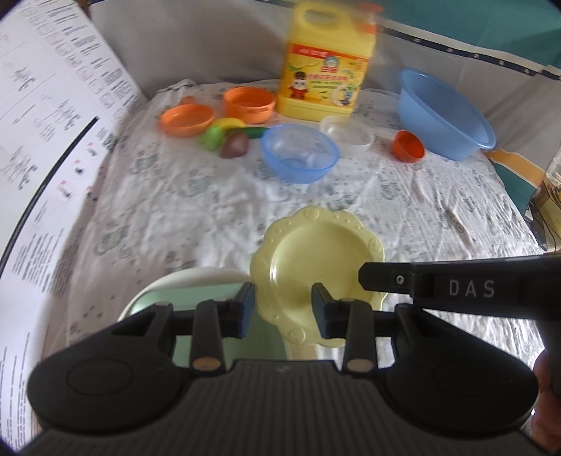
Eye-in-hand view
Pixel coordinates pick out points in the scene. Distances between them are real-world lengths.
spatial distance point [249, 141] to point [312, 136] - 4.0 inches
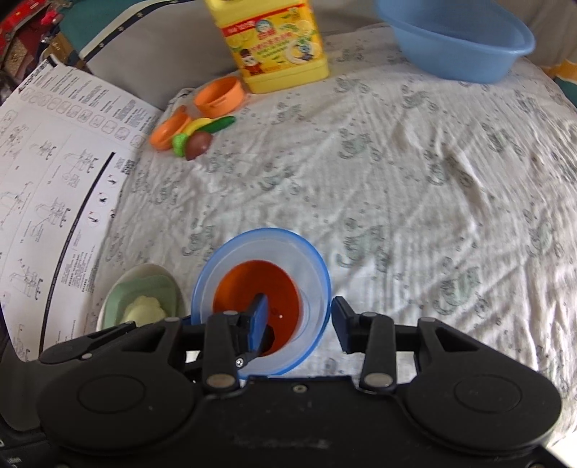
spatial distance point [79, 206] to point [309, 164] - 18.4 inches
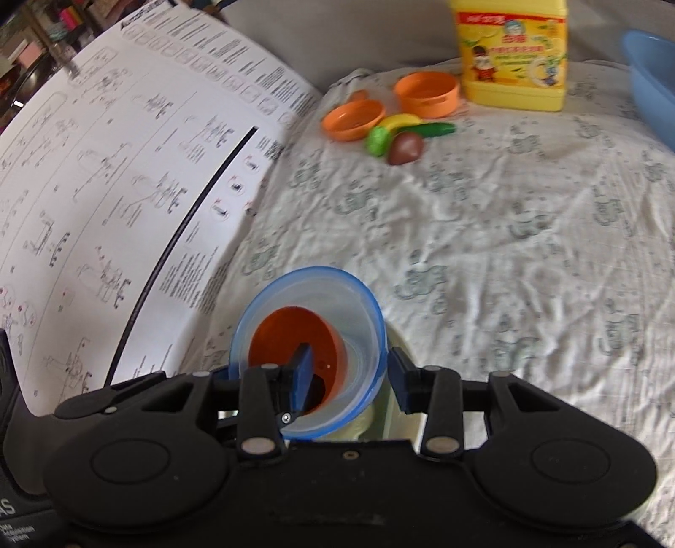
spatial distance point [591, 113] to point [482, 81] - 6.7 inches
